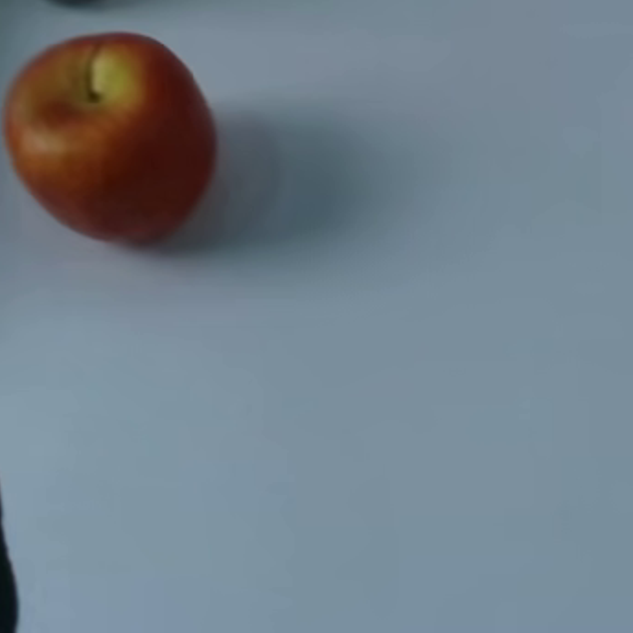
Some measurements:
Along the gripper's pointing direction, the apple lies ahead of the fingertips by 11.4 inches.
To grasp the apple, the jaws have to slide left.
